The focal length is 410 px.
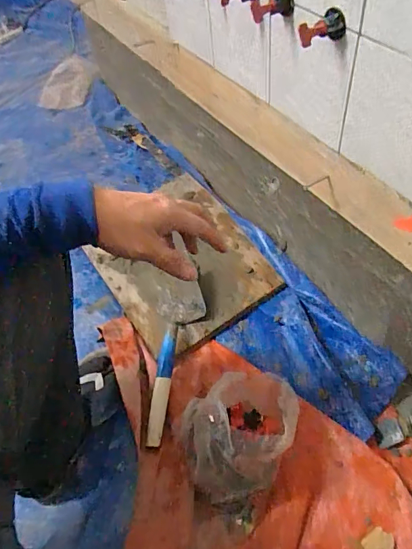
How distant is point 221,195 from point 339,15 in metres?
0.585

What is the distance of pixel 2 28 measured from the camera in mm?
1835

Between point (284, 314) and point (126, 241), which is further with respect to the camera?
point (284, 314)

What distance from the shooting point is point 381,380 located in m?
0.722

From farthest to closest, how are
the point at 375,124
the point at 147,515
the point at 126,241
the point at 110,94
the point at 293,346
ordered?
the point at 110,94 → the point at 293,346 → the point at 147,515 → the point at 375,124 → the point at 126,241

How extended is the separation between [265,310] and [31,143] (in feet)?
3.498

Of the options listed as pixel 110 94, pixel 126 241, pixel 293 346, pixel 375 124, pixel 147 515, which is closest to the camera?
pixel 126 241

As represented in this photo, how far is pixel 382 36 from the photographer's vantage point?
41.7 cm

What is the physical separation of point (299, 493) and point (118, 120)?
1.155m

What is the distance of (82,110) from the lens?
4.664 ft

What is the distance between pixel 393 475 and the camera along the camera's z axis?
623 mm

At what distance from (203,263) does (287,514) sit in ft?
1.662

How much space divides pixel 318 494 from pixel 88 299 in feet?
1.973

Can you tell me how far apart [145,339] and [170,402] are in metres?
0.145

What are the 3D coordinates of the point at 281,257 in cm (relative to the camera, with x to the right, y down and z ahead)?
(16.3, -3.2, 86.6)

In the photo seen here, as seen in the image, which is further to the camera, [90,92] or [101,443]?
[90,92]

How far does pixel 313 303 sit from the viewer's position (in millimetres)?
817

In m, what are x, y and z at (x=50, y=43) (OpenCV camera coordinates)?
(-0.664, -0.990, 1.813)

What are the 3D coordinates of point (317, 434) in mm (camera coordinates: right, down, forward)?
(188, 269, 681)

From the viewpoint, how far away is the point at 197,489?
0.670 metres

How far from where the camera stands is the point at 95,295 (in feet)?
3.102

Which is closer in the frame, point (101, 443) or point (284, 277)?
point (101, 443)

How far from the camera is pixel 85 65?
1.496 metres
